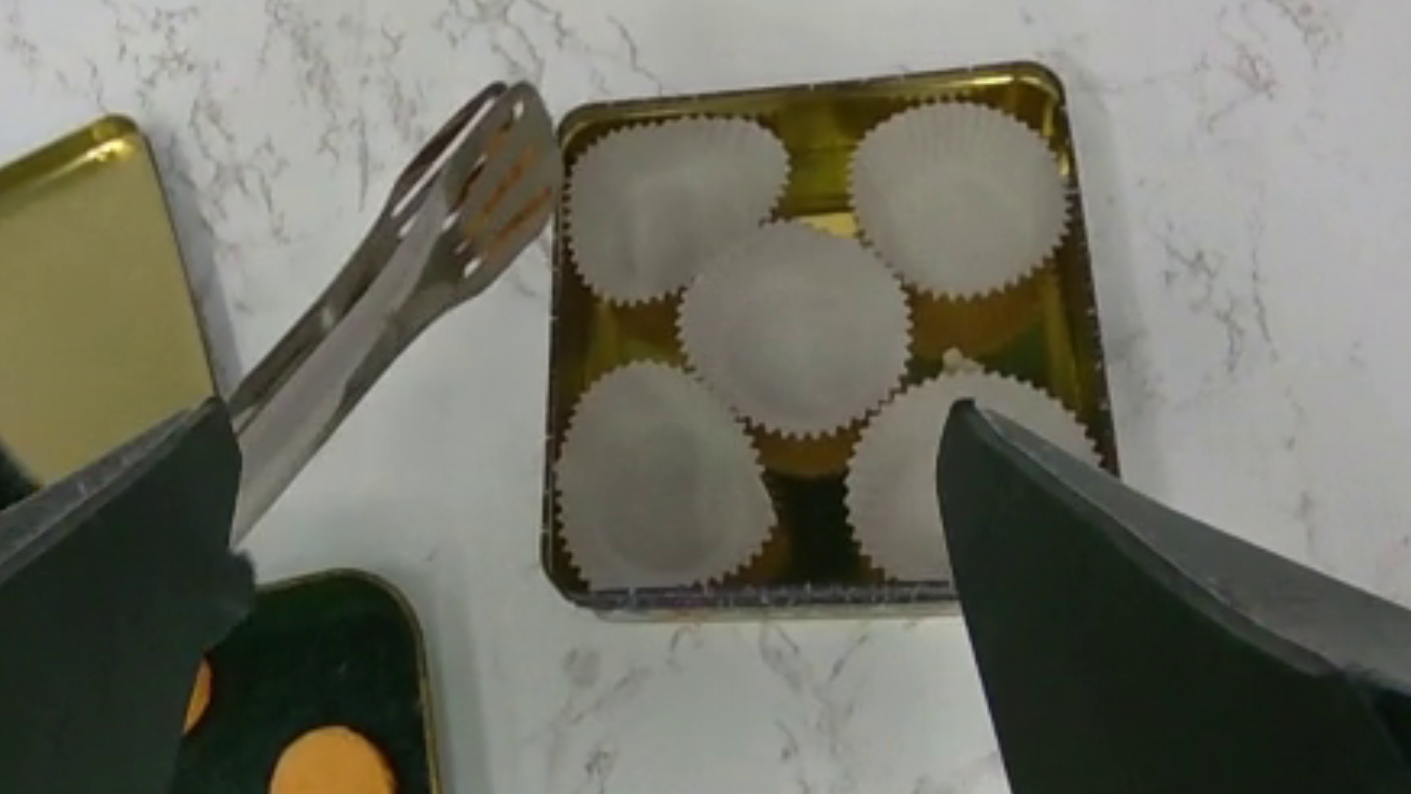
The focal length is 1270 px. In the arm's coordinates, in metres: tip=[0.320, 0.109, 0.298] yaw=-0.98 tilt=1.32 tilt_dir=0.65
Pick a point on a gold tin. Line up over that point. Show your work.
Gold tin: at (1034, 330)
Where the gripper would land: (807, 707)
Error right in the picture ≈ 0.083 m
Error up in the picture ≈ 0.108 m
Picture right, in the arm's axes = (cos(yaw), sin(yaw)) = (cos(-0.98), sin(-0.98)) = (0.557, -0.830)
Picture up, in the arm's axes = (-sin(yaw), cos(yaw)) = (0.830, 0.557)
Move = error right * picture right + error up * picture up = 0.083 * (0.557, -0.830) + 0.108 * (0.830, 0.557) = (0.136, -0.009) m
Target = tip + move = (0.320, 0.109) + (0.136, -0.009) = (0.456, 0.100) m
Length of the move = sqrt(0.136^2 + (-0.009)^2) = 0.136 m
Lined up before moving (within 0.02 m)? 0.136 >= 0.02, so no
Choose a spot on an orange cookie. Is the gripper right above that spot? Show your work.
Orange cookie: at (330, 782)
Where the gripper would land: (807, 707)
Error right in the picture ≈ -0.156 m
Error up in the picture ≈ -0.019 m
Picture right, in the arm's axes = (cos(yaw), sin(yaw)) = (cos(-0.98), sin(-0.98)) = (0.557, -0.830)
Picture up, in the arm's axes = (-sin(yaw), cos(yaw)) = (0.830, 0.557)
Move = error right * picture right + error up * picture up = -0.156 * (0.557, -0.830) + (-0.019) * (0.830, 0.557) = (-0.103, 0.119) m
Target = tip + move = (0.320, 0.109) + (-0.103, 0.119) = (0.217, 0.228) m
Length of the move = sqrt((-0.103)^2 + 0.119^2) = 0.157 m
Lined up (within 0.02 m)? 0.157 >= 0.02, so no
